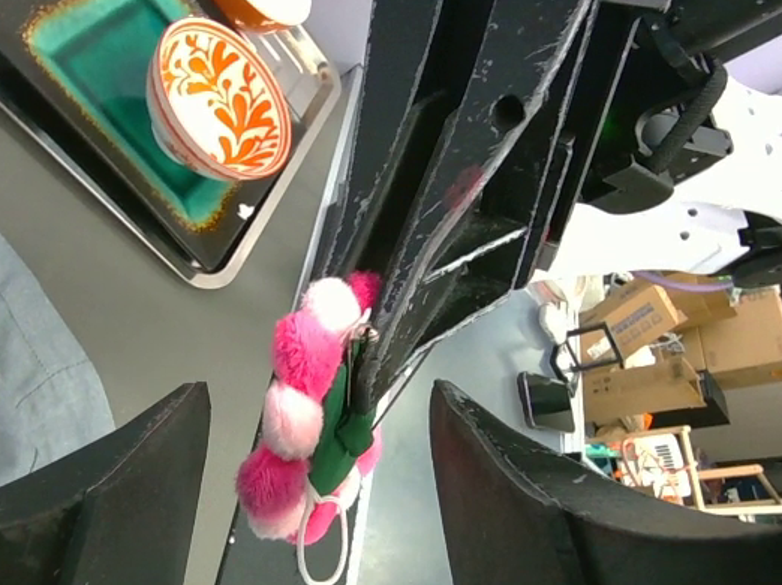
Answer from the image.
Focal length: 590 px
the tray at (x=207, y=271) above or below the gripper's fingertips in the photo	above
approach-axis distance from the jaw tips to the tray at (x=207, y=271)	0.22 m
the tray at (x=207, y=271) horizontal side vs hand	left
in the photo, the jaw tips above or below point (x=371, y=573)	above
